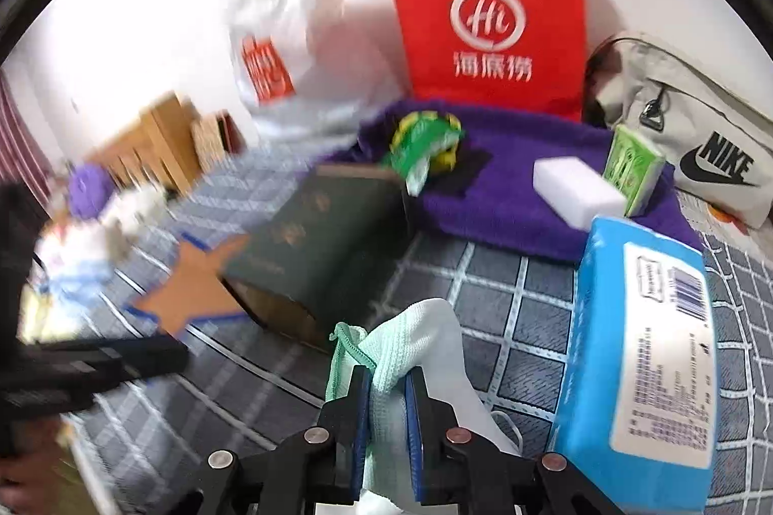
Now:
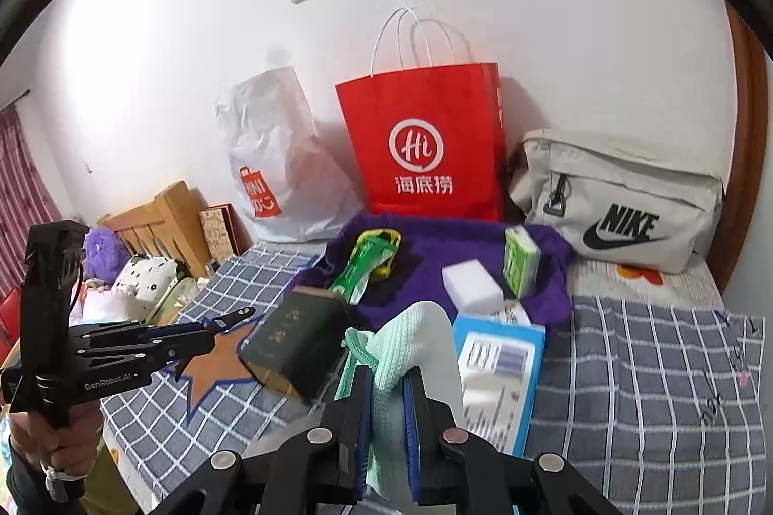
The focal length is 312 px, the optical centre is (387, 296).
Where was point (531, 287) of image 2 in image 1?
[642, 204]
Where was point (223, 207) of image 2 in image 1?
[219, 117]
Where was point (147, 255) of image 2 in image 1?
[134, 185]
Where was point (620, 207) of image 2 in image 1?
[721, 138]
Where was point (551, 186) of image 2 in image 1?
[647, 95]
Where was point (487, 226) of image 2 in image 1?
[571, 126]
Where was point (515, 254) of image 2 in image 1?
[634, 156]
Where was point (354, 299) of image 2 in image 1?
[411, 189]
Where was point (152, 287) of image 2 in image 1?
[139, 218]
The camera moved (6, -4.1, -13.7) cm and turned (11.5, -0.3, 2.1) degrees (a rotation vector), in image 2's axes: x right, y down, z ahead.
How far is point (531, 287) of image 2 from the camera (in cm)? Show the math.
Same point in image 1: (642, 204)
Lens distortion: too large to triangulate
Depth by eye ≈ 35.4 cm
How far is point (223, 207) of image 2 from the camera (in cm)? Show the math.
Same point in image 1: (219, 117)
Lens distortion: too large to triangulate
Depth by eye ≈ 84.4 cm
